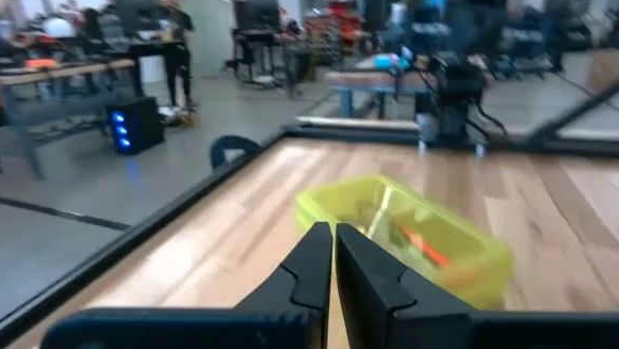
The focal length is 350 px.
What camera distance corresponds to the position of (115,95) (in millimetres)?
3625

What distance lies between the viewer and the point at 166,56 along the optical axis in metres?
4.19

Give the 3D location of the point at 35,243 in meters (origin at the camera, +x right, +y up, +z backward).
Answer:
(-1.650, -0.418, -2.031)

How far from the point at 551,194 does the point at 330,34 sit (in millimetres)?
5272

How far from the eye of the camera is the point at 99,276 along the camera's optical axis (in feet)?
1.23

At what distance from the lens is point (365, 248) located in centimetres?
8.6

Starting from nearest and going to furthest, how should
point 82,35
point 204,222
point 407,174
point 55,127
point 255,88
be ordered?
point 204,222
point 407,174
point 82,35
point 55,127
point 255,88

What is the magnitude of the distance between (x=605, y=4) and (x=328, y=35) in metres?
3.29

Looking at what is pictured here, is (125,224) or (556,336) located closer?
(556,336)

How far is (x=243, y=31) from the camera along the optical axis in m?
5.35

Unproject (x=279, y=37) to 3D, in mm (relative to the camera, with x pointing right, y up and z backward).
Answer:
(-466, 2120, -5396)

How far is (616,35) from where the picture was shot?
3759 millimetres

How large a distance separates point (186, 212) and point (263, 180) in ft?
0.48

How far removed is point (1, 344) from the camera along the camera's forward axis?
0.948ft

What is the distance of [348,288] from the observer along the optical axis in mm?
85

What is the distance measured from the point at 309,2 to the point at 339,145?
510.8cm

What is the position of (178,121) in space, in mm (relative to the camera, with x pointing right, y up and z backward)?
(-1659, 672, -4355)

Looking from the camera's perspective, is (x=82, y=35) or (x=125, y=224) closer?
(x=125, y=224)

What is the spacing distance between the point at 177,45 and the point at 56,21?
1281mm

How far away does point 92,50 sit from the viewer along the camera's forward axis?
3.47 metres

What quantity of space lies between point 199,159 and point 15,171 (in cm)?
171.1

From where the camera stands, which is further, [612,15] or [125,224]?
[612,15]

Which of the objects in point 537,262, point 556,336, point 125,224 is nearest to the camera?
point 556,336
